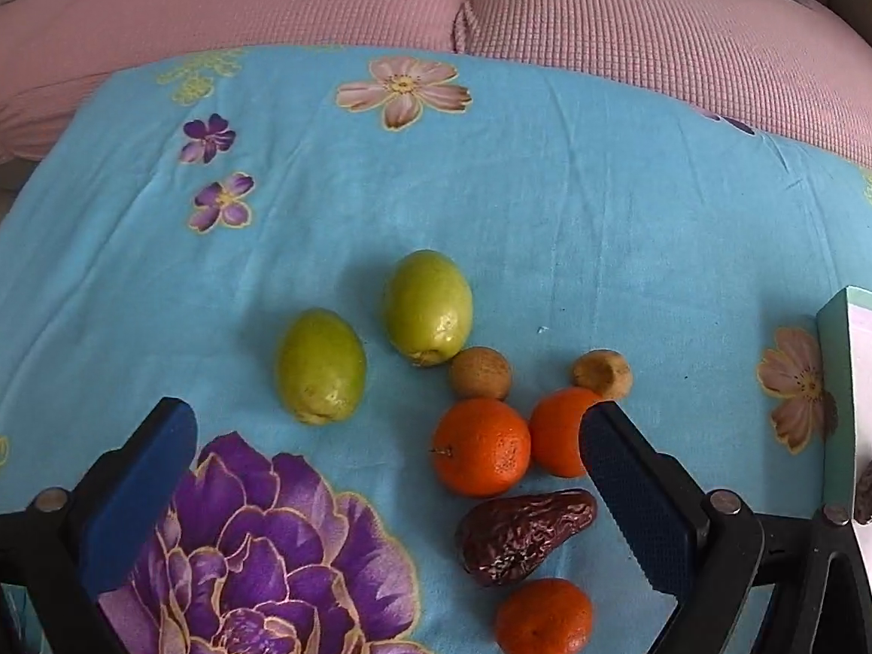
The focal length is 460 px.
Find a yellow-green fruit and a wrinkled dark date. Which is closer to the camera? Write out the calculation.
Yellow-green fruit: at (427, 295), depth ≈ 18.7 cm
Wrinkled dark date: at (507, 536), depth ≈ 13.3 cm
Comparison: 13.3 < 18.7
Closer: wrinkled dark date
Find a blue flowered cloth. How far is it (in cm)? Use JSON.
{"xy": [226, 193], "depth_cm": 25.8}
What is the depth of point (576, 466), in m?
0.153
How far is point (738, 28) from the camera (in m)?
0.339
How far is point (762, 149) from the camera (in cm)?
25.1
